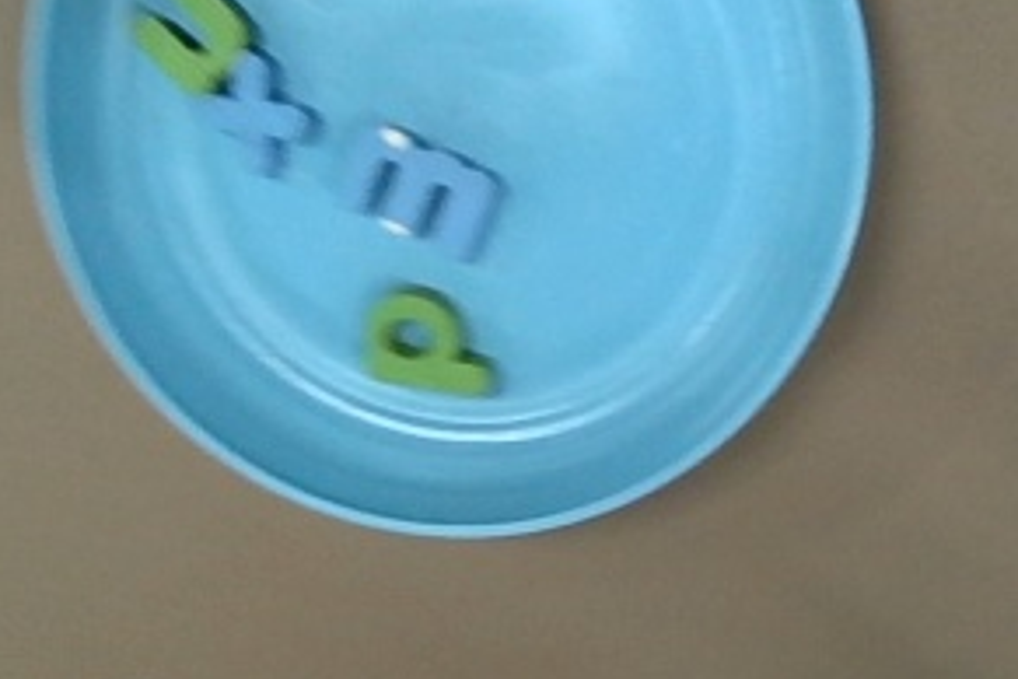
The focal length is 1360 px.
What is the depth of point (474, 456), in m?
0.338
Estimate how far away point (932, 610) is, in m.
0.344
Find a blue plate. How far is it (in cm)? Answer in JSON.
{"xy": [449, 89], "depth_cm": 33.2}
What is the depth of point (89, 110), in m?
0.333
